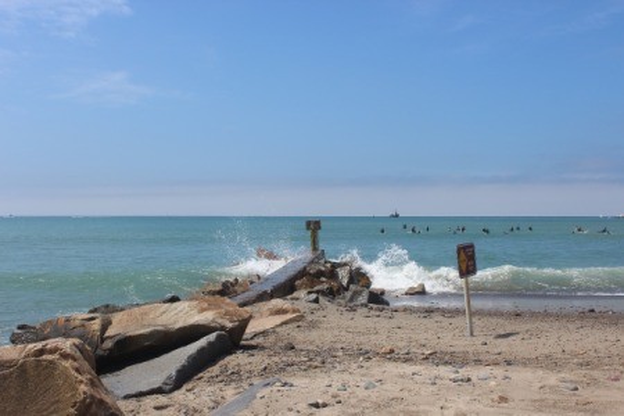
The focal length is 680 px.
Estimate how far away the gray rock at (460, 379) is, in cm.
627.0
